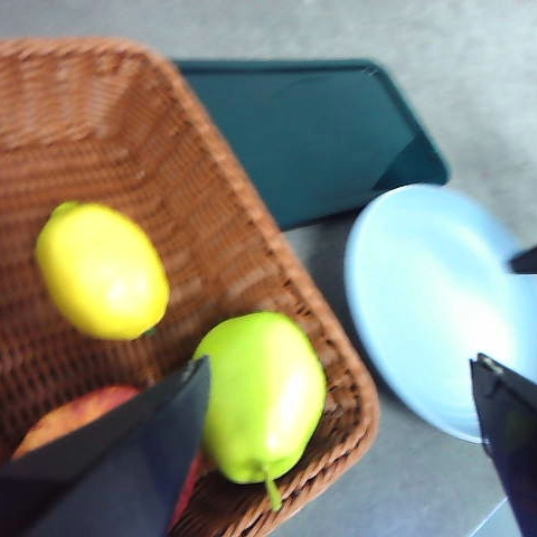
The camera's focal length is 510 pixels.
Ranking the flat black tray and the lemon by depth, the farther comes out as the flat black tray.
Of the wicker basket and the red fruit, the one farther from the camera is the wicker basket.
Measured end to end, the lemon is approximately 3.1 inches.
